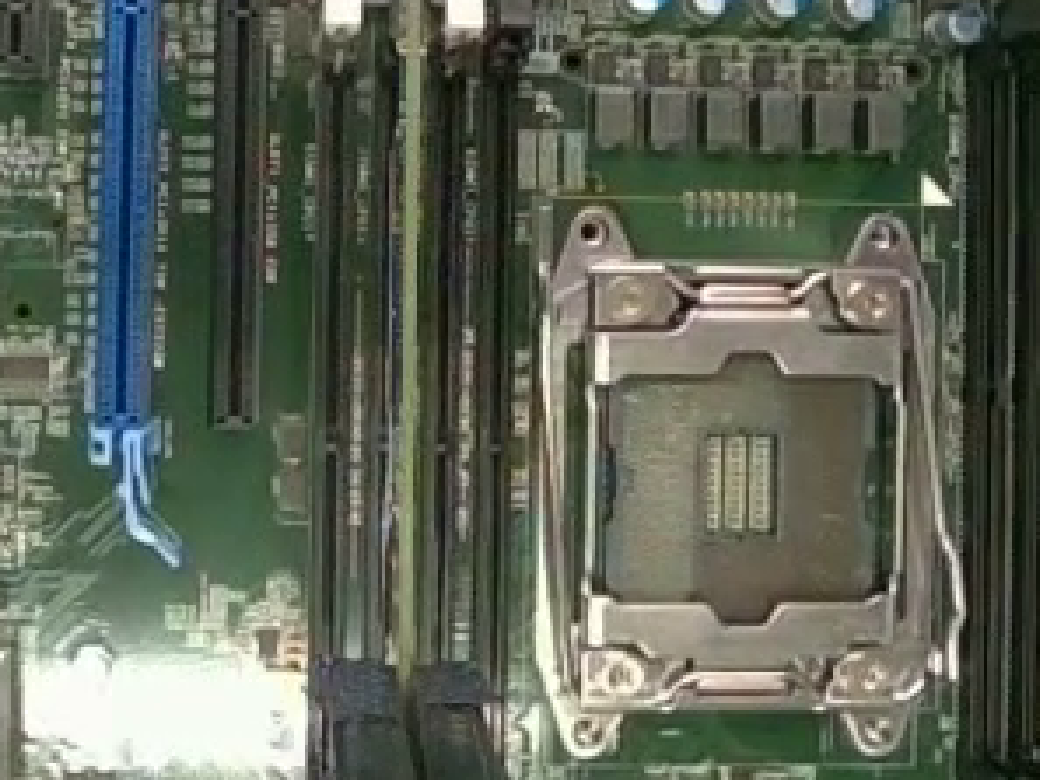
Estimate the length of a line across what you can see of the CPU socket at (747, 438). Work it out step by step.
Actual size ≈ 8.3 cm
Edges: (747, 264), (747, 708)
Size in pixels = 708 − 264 = 444 px
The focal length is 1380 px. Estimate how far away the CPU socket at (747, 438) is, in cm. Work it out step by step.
Distance = focal length × actual size / size in pixels = 1380 × 8.3 / 444 = 25.8 cm
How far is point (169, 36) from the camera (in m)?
0.26
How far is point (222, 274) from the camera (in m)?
0.26
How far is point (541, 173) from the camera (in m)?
0.26
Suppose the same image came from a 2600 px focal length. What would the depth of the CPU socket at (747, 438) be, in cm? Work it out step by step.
Distance = focal length × actual size / size in pixels = 2600 × 8.3 / 444 = 48.6 cm
